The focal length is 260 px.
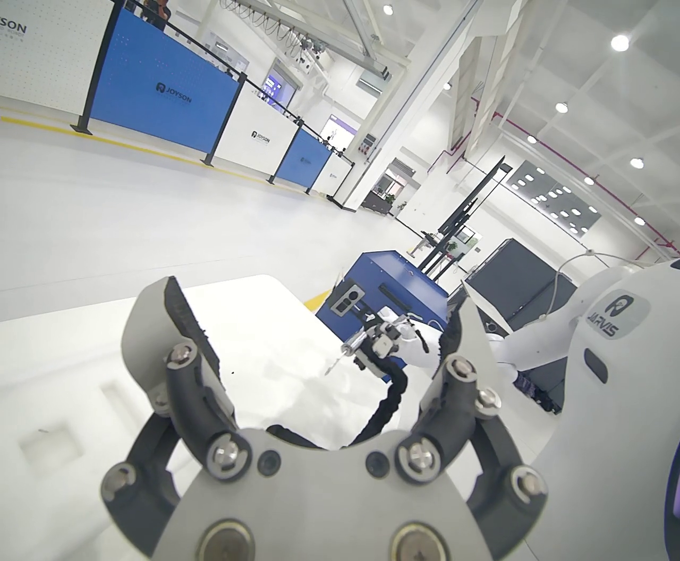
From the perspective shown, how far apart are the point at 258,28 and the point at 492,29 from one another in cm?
370.5

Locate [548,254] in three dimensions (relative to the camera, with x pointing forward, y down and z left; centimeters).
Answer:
(518.2, -65.3, -475.0)

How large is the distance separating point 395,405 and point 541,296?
3958 millimetres

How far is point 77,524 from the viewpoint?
0.670 feet

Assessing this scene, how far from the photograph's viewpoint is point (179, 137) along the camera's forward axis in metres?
2.789

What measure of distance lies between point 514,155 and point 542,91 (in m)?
1.656

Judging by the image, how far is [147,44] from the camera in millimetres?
2048

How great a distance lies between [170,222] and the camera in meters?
1.830

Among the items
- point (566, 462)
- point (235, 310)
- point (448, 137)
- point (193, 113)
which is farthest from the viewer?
point (448, 137)

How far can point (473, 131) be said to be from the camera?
563.5 centimetres

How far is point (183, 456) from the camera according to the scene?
30.8cm

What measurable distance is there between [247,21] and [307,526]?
6.080 meters

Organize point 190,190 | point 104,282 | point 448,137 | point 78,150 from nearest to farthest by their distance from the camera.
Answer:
point 104,282
point 78,150
point 190,190
point 448,137

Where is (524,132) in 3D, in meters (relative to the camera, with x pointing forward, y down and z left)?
(5.309, -3.367, -4.399)

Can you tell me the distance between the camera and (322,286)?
2.447 m

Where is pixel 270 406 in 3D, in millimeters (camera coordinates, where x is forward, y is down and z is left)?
(482, 232, 104)

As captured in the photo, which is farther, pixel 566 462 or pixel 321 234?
pixel 321 234

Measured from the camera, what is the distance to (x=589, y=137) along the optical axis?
13.121 ft

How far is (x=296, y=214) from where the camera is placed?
3.791m

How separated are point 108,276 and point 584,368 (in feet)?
5.492

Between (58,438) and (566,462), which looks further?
(566,462)

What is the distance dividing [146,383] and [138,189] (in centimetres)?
242.5

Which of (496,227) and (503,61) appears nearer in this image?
(503,61)
